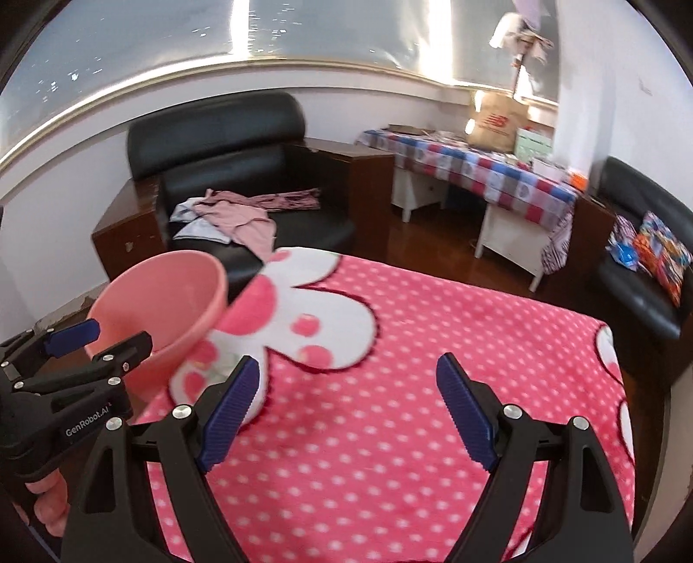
the spot at pixel [262, 223] to the spot at pixel [321, 374] depth separation	0.49 meters
camera range gap the spot at pixel [373, 106] over the spot at pixel [145, 176]	0.71 meters
viewer distance to the spot at pixel [295, 61]	0.96 meters
